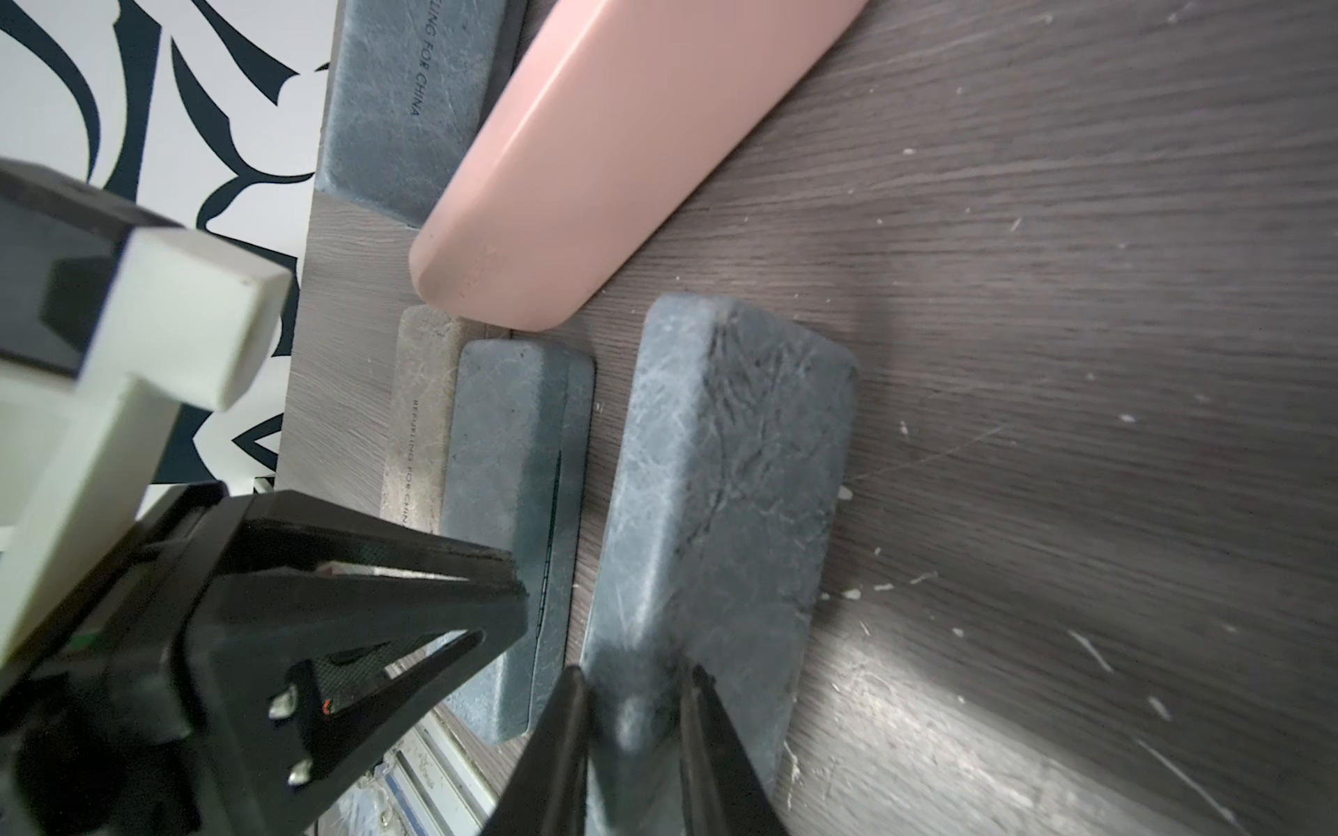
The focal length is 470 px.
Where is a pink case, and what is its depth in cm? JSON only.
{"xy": [643, 85], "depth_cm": 12.3}
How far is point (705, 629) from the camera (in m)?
0.09
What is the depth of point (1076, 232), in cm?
11.3
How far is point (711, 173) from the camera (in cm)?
18.0
